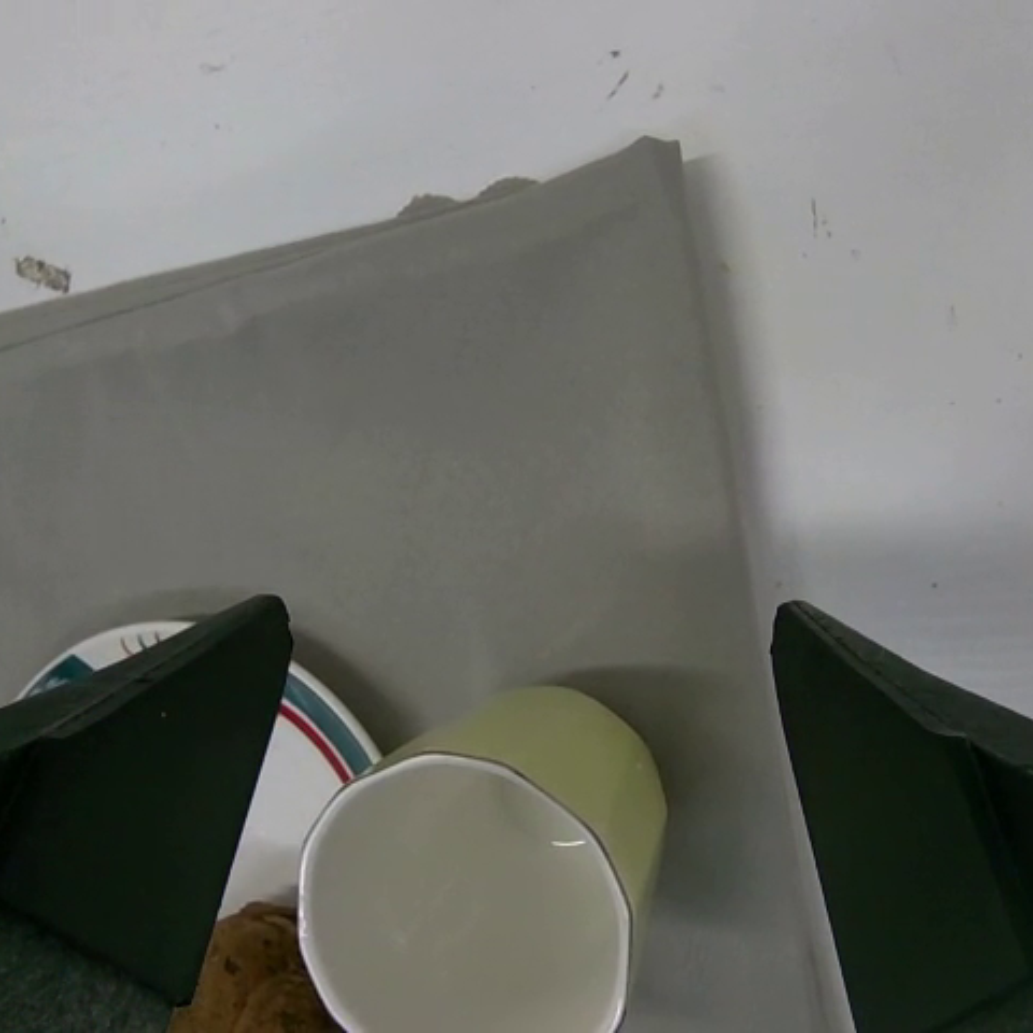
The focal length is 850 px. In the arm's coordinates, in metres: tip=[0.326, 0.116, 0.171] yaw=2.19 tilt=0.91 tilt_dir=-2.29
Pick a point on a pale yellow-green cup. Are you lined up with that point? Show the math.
Pale yellow-green cup: at (480, 870)
Spot straight below the gripper: (662, 572)
Error right in the picture ≈ -0.050 m
Error up in the picture ≈ -0.093 m
Picture right, in the arm's axes = (cos(yaw), sin(yaw)) = (cos(2.19), sin(2.19)) = (-0.580, 0.814)
Picture up, in the arm's axes = (-sin(yaw), cos(yaw)) = (-0.814, -0.580)
Move = error right · picture right + error up · picture up = -0.050 · (-0.580, 0.814) + (-0.093) · (-0.814, -0.580) = (0.105, 0.013) m
New position = tip + move = (0.326, 0.116) + (0.105, 0.013) = (0.431, 0.129) m
Length of the move = √(0.105² + 0.013²) = 0.106 m
Lined up (within 0.02 m)? 0.106 ≥ 0.02, so no
